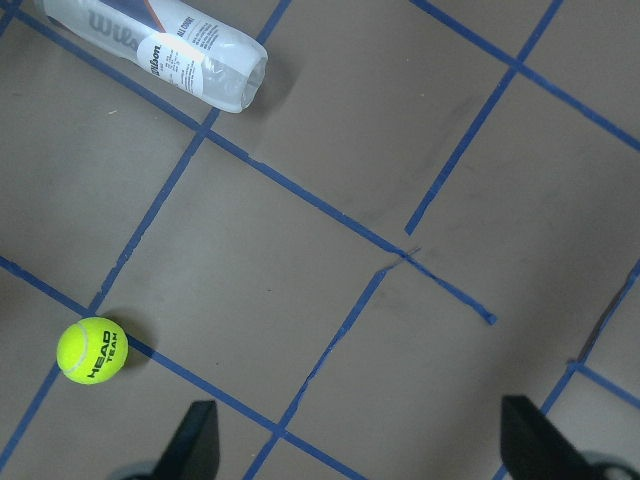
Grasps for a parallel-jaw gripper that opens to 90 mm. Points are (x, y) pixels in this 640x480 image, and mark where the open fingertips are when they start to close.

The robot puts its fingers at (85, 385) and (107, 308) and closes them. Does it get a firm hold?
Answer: Yes

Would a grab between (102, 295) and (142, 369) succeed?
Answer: No

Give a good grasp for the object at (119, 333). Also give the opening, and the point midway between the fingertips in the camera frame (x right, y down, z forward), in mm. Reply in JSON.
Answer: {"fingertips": [[74, 312], [119, 383]], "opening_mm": 86, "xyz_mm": [-230, 109, 474]}

